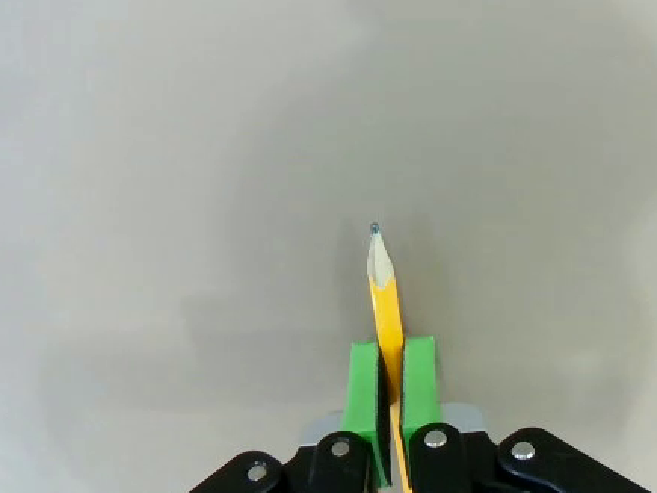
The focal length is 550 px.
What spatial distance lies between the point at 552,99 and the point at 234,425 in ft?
0.489

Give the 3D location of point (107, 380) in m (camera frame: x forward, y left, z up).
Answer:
(0.190, 0.083, -0.050)

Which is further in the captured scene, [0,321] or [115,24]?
[0,321]

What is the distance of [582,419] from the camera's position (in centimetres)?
16.6

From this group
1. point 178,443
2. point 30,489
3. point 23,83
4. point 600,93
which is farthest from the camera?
point 30,489

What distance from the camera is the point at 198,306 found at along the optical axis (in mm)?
168

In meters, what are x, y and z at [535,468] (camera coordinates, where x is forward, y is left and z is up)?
(0.093, -0.038, -0.043)

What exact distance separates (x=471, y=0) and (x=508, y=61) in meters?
0.017

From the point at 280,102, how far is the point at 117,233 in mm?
67

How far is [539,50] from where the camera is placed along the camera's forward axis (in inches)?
4.70

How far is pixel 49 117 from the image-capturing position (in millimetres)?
149

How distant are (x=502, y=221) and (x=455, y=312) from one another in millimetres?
31

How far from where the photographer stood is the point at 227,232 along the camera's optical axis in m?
0.155

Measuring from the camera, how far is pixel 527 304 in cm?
15.0

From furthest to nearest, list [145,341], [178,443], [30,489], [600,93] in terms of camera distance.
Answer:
[30,489] > [178,443] > [145,341] > [600,93]

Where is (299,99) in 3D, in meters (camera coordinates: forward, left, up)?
(0.135, 0.008, 0.037)

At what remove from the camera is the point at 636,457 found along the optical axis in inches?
6.70

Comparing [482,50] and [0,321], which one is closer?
[482,50]

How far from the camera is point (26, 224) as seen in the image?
167 mm

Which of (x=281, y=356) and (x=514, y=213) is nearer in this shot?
(x=514, y=213)

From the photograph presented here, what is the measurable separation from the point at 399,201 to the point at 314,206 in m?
0.023

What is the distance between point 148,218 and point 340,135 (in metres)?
0.063

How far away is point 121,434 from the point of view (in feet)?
0.664
